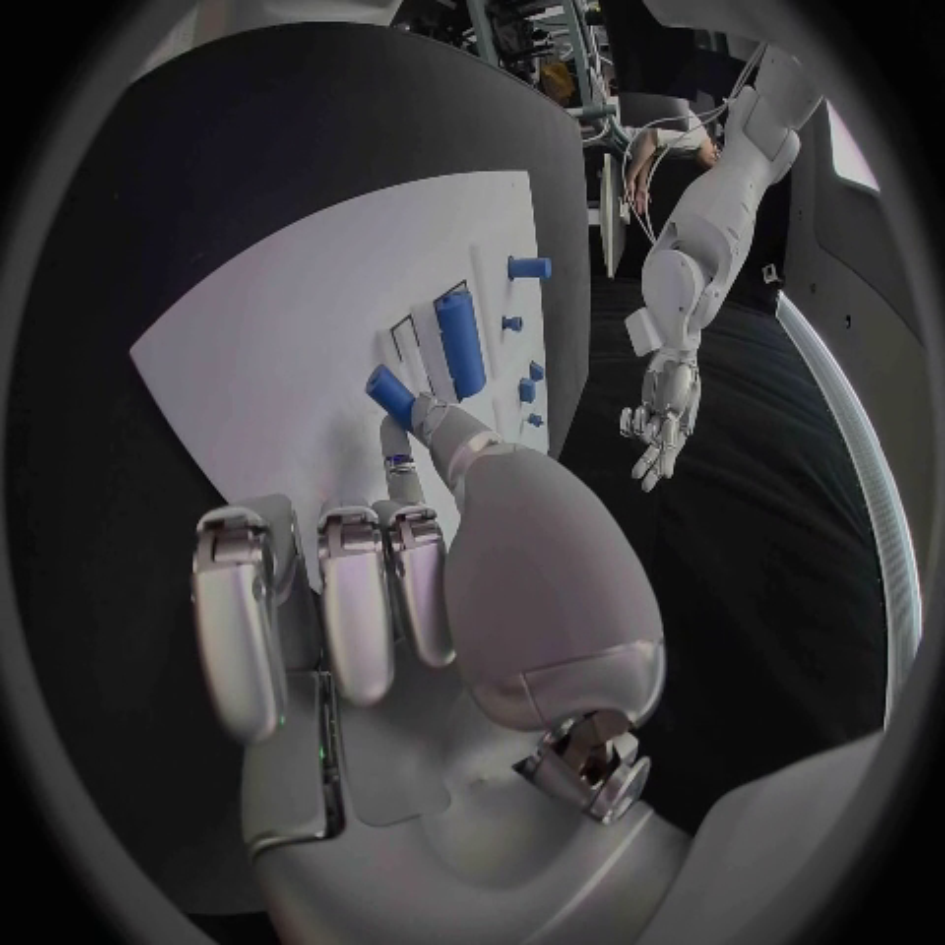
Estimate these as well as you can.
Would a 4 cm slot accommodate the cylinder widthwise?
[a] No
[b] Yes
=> [b] Yes
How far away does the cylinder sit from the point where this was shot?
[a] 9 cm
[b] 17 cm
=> [b] 17 cm
